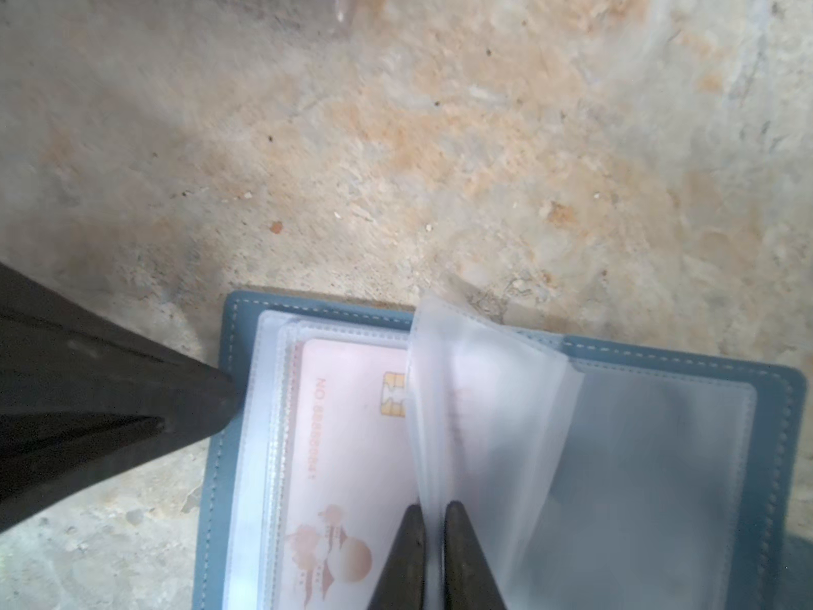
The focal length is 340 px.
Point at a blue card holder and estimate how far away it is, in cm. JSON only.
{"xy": [778, 383], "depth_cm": 11.0}
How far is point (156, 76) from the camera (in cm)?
10.3
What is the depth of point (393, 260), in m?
0.106
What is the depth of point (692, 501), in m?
0.104
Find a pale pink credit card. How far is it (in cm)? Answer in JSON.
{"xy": [352, 476], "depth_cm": 9.7}
